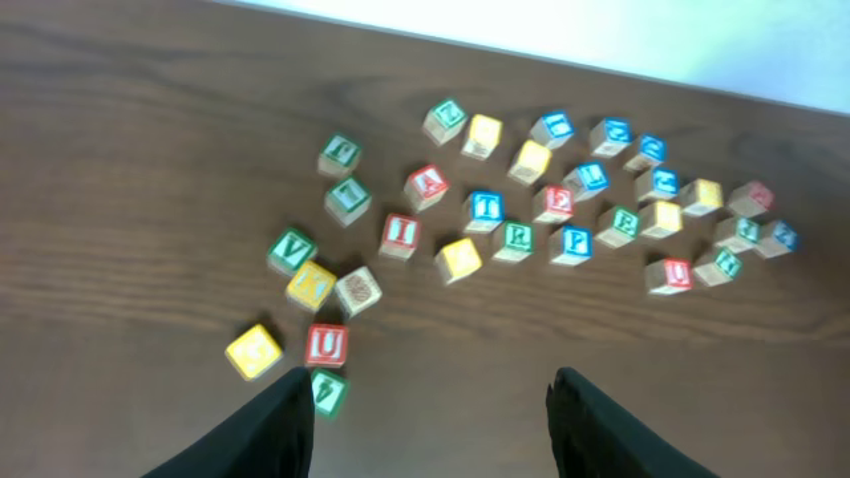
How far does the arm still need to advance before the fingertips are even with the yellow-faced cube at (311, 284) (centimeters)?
Close to 23.5 cm.
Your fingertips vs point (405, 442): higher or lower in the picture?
The fingertips are higher in the picture.
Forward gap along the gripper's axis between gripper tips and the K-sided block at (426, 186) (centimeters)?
Estimated 32.4 cm.
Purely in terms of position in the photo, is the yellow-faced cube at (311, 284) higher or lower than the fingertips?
The yellow-faced cube at (311, 284) is higher in the photo.
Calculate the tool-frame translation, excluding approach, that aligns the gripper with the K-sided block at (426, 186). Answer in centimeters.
Move 0.1 cm left and 6.5 cm down.
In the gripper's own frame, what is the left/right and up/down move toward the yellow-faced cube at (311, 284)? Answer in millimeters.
Go 97 mm left and 120 mm down.
